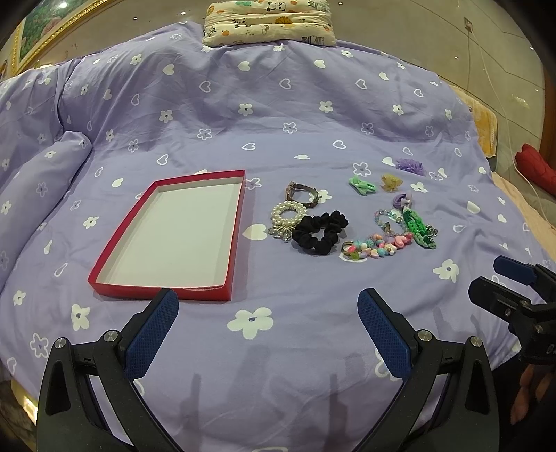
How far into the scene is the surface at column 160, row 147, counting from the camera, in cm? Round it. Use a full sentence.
From the viewpoint of this photo, the surface at column 160, row 147 is 54 cm away.

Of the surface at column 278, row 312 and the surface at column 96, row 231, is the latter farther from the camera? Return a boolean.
true

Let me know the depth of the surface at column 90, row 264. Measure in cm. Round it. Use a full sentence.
The surface at column 90, row 264 sits 27 cm from the camera.

